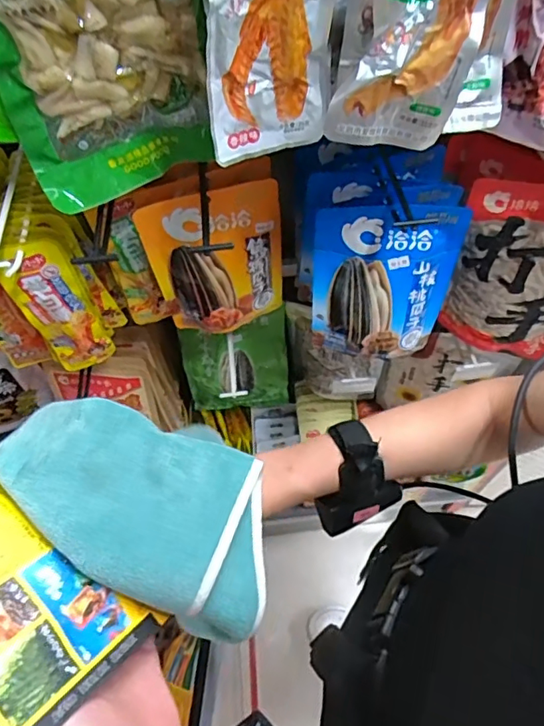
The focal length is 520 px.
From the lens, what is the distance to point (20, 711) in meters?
0.263

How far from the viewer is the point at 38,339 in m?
0.685

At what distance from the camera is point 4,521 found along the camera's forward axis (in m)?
0.320

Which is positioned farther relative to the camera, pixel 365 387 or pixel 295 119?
pixel 365 387

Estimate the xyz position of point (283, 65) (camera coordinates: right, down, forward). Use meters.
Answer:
(0.008, -0.206, 0.349)

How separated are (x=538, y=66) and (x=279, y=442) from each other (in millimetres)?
798

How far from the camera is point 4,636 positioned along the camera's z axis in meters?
0.279

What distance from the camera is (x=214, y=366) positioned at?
94.5 centimetres

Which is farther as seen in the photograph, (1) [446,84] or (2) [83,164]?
(2) [83,164]

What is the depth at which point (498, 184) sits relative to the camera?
0.534 meters

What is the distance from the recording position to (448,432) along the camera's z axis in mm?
392

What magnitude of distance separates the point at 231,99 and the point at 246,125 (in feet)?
0.076

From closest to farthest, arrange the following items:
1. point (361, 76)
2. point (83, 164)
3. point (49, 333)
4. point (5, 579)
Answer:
1. point (5, 579)
2. point (361, 76)
3. point (83, 164)
4. point (49, 333)

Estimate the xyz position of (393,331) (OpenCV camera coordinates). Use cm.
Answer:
(14.3, -3.7, 61.4)

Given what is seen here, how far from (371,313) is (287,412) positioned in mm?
541

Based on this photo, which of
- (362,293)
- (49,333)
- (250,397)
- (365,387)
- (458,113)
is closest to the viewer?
(458,113)

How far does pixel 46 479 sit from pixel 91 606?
7.7 cm

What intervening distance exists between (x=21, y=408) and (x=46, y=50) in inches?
29.26

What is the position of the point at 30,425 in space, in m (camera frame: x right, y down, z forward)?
(-0.164, 0.042, 0.364)

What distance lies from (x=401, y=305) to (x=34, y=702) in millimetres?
473

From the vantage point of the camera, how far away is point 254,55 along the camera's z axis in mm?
342

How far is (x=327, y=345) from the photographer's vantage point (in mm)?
656

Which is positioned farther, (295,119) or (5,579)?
(295,119)
